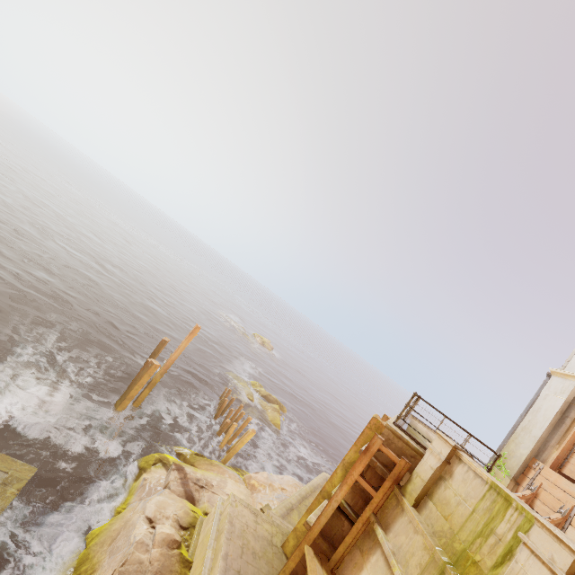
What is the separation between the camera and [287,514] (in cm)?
1088

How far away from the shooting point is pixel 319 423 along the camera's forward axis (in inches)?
1394

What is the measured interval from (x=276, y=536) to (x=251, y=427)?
14278 mm

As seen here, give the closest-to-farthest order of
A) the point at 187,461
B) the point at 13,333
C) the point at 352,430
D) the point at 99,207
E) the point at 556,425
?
the point at 556,425 < the point at 187,461 < the point at 13,333 < the point at 352,430 < the point at 99,207

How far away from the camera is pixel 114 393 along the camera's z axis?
1600 centimetres

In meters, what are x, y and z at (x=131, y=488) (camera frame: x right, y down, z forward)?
(-5.67, 7.31, 10.46)

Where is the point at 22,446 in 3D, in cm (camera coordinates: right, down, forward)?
(-935, 561, 1016)

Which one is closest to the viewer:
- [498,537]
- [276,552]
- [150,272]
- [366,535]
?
[498,537]

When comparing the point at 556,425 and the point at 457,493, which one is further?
the point at 556,425

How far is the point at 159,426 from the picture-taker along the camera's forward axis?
16.0 metres

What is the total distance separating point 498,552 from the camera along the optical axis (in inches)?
170

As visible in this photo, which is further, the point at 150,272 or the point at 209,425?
the point at 150,272

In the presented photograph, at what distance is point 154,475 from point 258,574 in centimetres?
556

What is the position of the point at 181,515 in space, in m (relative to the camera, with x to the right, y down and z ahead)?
(-3.45, 7.38, 9.31)

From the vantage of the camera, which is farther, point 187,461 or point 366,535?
point 187,461

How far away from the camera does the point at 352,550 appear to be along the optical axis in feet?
21.1

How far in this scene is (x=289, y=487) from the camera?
531 inches

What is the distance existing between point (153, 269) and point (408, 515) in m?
54.3

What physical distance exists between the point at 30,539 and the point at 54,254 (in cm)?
2717

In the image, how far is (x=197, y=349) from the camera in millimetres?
30453

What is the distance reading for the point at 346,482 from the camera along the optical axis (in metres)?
6.84

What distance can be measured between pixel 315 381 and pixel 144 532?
52969mm

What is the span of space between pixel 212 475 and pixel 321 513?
7.64m
